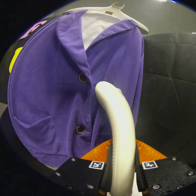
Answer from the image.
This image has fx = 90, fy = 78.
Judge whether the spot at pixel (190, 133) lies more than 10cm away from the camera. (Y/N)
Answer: Y
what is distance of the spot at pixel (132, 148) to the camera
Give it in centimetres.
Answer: 8.8cm
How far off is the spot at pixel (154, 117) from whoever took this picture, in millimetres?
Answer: 514mm
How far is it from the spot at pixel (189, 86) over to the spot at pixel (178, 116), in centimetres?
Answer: 22.6cm
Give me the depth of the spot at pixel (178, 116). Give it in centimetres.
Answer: 35.4cm
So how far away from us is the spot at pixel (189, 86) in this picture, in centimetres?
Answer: 29.5cm
